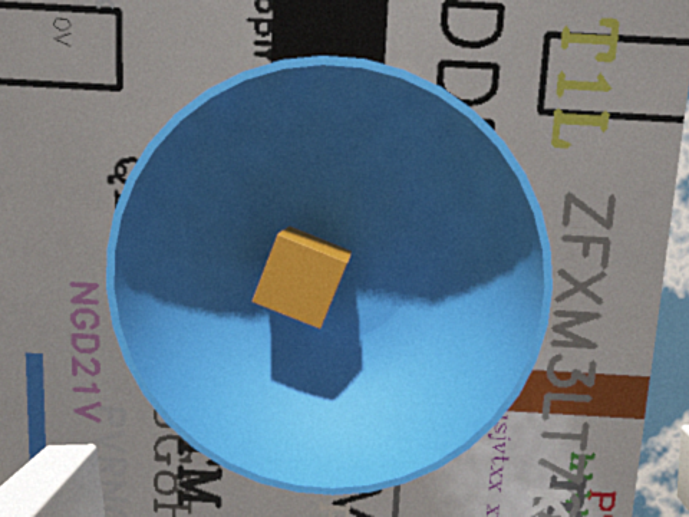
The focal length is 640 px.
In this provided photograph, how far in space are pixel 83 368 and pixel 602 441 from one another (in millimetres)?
245

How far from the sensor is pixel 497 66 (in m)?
0.269

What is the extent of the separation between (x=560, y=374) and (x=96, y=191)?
0.226 meters

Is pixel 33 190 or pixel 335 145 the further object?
pixel 33 190

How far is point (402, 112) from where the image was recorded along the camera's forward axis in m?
0.247

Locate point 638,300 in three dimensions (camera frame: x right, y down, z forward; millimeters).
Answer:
(133, 19, 281)

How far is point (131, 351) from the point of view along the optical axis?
24.8 centimetres

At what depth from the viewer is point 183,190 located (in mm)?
260

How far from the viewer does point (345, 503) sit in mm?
307

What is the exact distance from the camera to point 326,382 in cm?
28.6

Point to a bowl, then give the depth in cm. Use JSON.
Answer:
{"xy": [399, 302], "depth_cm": 28.4}

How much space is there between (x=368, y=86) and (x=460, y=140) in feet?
0.132

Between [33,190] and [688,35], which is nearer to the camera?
[688,35]

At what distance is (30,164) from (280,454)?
0.553 ft

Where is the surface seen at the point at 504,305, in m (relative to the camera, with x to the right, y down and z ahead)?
(0.065, 0.019, 0.257)

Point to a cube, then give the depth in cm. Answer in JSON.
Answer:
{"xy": [302, 276], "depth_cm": 25.5}

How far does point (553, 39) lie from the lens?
26.5 cm

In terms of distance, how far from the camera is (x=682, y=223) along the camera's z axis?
0.907ft
